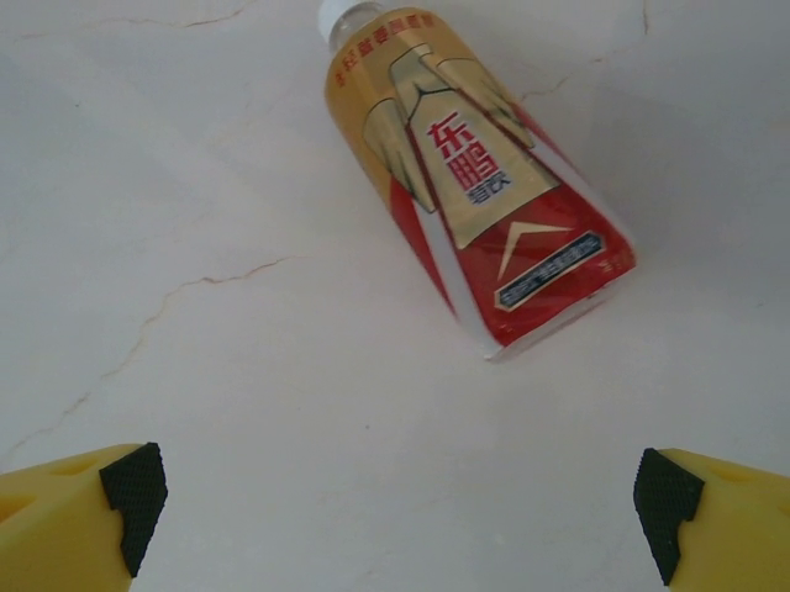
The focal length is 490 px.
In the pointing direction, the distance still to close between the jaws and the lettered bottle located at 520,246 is 8 cm.
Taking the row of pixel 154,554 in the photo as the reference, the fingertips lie above it.
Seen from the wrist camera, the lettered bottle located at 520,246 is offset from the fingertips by 4 cm to the right.
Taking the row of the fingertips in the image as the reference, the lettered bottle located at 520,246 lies above it.
